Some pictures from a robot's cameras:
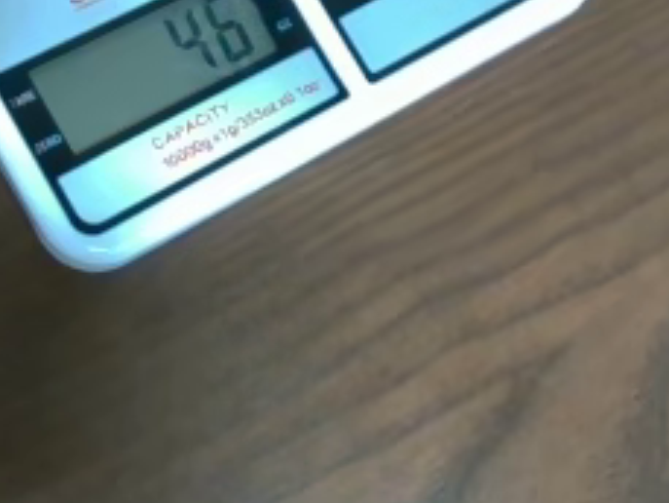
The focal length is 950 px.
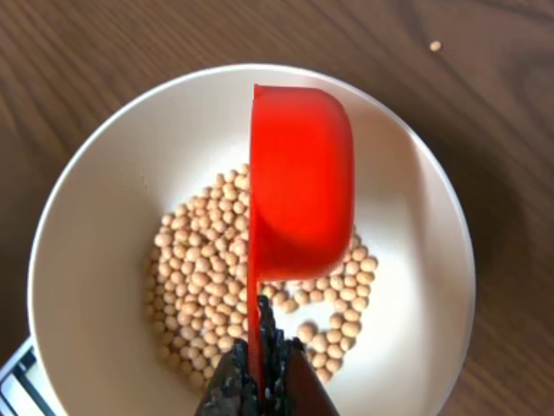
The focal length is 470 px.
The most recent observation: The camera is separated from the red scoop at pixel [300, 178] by 11.1 cm.
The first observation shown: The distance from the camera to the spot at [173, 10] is 20.0 cm.
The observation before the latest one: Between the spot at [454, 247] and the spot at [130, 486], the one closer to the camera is the spot at [130, 486].
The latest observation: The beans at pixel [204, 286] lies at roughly 22.9 cm from the camera.
